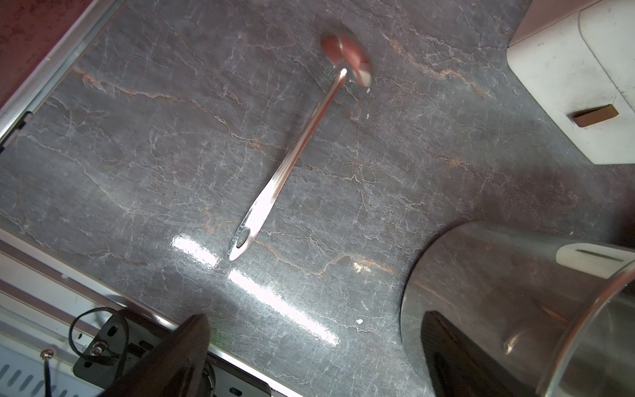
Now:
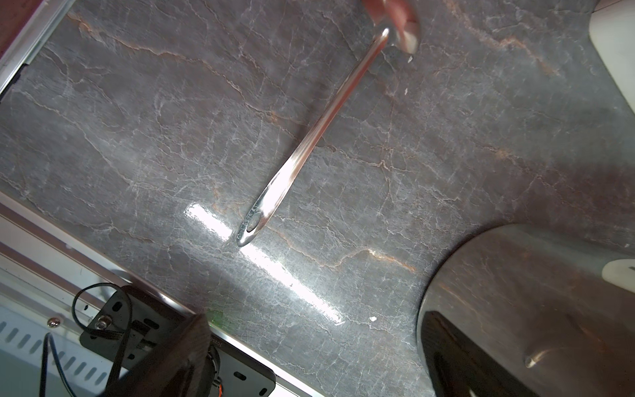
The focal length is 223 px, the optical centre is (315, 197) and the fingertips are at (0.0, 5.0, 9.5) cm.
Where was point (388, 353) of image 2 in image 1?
[377, 355]
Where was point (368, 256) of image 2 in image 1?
[349, 262]
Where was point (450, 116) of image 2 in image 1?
[407, 134]
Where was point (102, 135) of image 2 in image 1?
[101, 169]
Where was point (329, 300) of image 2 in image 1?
[317, 307]
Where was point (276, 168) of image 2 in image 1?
[260, 187]
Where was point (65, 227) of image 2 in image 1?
[62, 257]
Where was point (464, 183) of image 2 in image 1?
[426, 189]
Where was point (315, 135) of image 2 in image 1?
[292, 156]
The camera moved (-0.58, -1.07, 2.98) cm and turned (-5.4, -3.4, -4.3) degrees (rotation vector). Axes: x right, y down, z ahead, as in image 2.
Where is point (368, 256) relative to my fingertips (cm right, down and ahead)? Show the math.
Match in image 1: (349, 262)
Lens distortion: small, but non-square pixels can throw off triangulation
Depth by eye ≈ 26.3 cm
Right of the camera ≈ 6.2 cm
Down from the camera ≈ 6.6 cm
Offset = (right, down, depth) - fingertips = (6.2, 6.6, 26.3) - (0.0, 5.0, 9.5) = (6.2, 1.6, 16.8) cm
Would the fingertips close on that exact spot? no
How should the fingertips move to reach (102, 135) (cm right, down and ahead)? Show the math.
Match in image 1: (101, 169)
Lens distortion: small
Corrected for the turn = (101, 169) rotated by (5.4, 3.4, 4.3) degrees = (125, 134)
Parallax in x = 125 - 102 = 23 px
Pixels from centre = 125 - 315 = -190 px
Depth = (focal length × move right - pixels from centre × move ahead) / parallax = (223 × (-0.58) - (-190) × 2.98) / 23 = (-129.34 - (-566.2)) / 23 = 436.86 / 23 = 19.0 cm
Right of the camera ≈ -18.2 cm
Down from the camera ≈ -5.0 cm
Offset = (right, down, depth) - fingertips = (-18.2, -5.0, 19.0) - (0.0, 5.0, 9.5) = (-18.2, -10.0, 9.5) cm
Would the fingertips close on that exact spot? no
